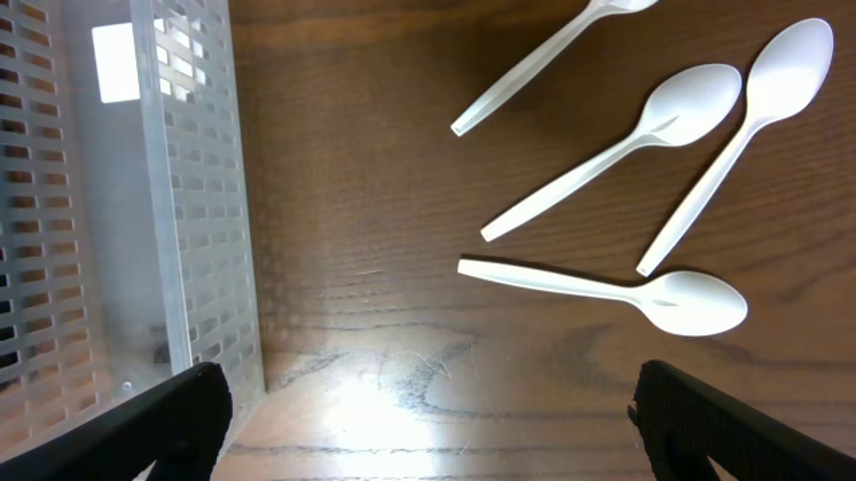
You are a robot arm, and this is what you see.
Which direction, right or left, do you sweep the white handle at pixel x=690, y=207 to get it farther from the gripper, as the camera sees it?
Right.
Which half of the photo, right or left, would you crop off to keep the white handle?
Left.
